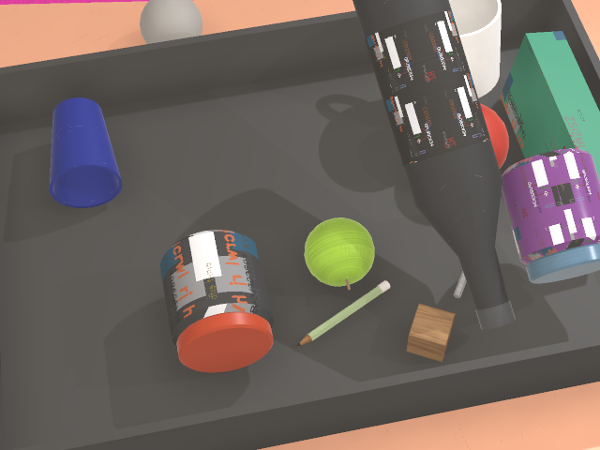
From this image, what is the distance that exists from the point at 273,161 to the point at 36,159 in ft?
0.77

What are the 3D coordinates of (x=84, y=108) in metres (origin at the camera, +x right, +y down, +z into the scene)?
(-0.204, -0.111, 1.028)

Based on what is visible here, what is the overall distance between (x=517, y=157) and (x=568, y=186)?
18.8cm

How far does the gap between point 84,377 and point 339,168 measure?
315 mm

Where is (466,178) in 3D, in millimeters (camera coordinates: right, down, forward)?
(134, -37, 871)

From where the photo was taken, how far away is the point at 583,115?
97.0cm

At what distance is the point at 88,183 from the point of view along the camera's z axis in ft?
3.42

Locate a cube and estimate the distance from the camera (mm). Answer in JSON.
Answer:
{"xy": [430, 332], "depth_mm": 918}

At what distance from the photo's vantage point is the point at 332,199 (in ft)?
3.39

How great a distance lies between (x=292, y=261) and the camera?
997mm

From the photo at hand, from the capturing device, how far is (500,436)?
0.90 metres

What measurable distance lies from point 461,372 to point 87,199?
1.317ft

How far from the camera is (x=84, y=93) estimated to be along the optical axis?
3.536 feet

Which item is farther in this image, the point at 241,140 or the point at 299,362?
the point at 241,140

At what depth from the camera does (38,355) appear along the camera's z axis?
0.95m

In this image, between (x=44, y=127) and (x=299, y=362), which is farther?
(x=44, y=127)

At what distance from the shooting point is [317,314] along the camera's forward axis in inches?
38.01

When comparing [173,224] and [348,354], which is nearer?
[348,354]
